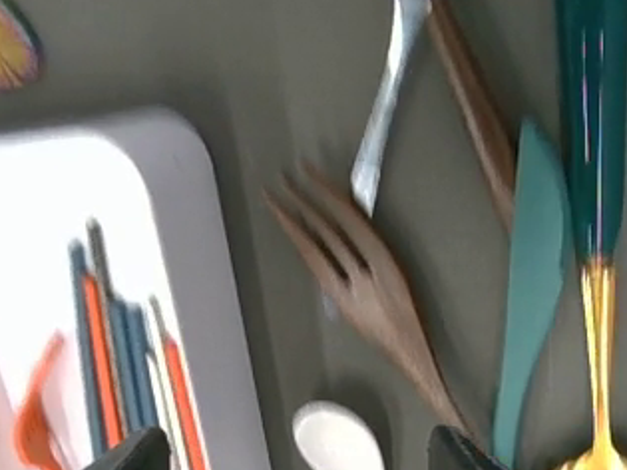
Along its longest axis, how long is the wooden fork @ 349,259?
about 3.5 in

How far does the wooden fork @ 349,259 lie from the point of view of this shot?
about 8.4 in

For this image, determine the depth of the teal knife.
about 7.6 in

